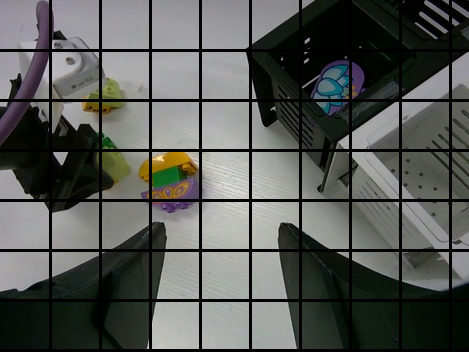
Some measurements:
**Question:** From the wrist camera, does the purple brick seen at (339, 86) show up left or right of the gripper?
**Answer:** right

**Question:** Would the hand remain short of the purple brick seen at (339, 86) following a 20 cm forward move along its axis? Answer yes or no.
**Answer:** no

